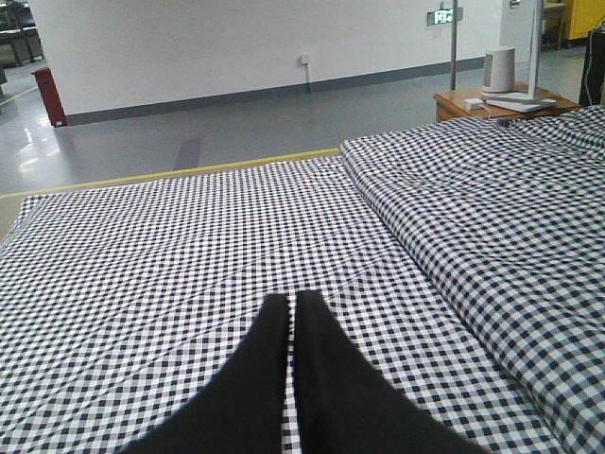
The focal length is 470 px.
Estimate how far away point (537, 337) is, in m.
0.618
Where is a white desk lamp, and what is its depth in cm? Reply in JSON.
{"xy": [520, 101], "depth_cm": 179.4}
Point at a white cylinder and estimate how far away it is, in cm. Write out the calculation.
Pixel: (498, 71)
Edges: (498, 46), (498, 92)
Apparent size = 92 - 46 = 46 px
Actual size ~ 17.8 cm
Distance = focal length * actual size / apparent size = 470 * 17.8 / 46 = 181.9 cm
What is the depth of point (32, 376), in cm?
76.5
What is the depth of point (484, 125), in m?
1.377
